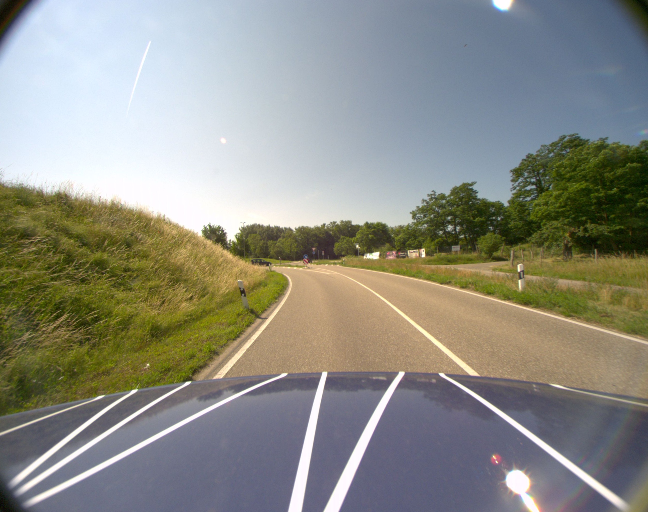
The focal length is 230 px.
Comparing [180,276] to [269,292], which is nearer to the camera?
[180,276]

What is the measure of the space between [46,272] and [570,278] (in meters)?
21.7

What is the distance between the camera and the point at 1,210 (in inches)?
250

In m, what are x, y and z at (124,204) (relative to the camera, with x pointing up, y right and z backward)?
(3.08, -11.50, -13.07)

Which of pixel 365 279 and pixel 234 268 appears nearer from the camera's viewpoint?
pixel 365 279

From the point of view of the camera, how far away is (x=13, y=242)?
584 cm

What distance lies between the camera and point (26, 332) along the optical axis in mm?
4059

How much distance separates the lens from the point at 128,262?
832 cm

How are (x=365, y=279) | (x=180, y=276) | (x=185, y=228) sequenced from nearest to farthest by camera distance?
1. (x=180, y=276)
2. (x=365, y=279)
3. (x=185, y=228)

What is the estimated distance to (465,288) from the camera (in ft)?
28.6

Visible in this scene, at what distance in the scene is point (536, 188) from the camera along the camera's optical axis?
48.6m

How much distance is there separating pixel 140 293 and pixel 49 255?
2.23 metres

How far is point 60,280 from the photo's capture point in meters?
5.74

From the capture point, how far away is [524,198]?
5105cm

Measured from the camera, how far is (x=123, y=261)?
27.2ft

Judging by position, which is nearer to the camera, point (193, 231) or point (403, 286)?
point (403, 286)

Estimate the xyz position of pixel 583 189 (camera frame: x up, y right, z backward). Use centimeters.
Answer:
(688, 2575, -2269)

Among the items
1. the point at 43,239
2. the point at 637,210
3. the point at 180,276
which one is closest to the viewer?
the point at 43,239

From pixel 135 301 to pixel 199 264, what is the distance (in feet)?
17.9

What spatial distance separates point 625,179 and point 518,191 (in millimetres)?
38429

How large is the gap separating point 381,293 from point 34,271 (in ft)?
32.2

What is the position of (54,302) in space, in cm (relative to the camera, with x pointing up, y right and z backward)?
(-87, -534, -448)

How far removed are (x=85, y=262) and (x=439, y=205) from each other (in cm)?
7840
